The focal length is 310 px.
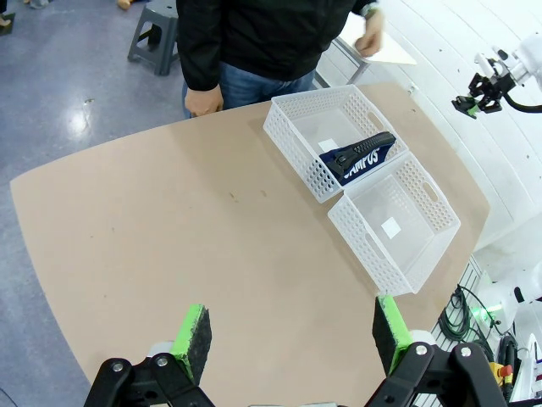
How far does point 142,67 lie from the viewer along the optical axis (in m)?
1.745

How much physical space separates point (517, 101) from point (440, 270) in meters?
1.499

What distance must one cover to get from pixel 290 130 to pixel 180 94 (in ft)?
4.866

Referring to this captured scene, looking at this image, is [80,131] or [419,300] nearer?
[419,300]

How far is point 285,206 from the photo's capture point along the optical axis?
520mm

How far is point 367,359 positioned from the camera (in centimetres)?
44.4

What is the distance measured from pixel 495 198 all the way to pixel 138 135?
211.2 centimetres

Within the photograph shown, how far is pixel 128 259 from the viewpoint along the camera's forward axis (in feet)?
1.222

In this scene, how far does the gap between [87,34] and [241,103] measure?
183.2cm

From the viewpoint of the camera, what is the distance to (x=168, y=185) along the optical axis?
17.66 inches

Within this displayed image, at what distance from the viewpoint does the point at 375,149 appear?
589 millimetres

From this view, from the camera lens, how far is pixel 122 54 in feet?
5.674

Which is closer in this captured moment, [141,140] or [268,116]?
[141,140]

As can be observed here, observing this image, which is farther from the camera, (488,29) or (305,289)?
(488,29)

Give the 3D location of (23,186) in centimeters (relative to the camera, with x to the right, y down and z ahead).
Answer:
(-36.1, -3.1, 34.4)

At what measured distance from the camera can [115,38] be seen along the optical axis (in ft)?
5.813

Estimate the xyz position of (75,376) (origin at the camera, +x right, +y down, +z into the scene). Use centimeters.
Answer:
(-75.1, 65.3, 88.4)
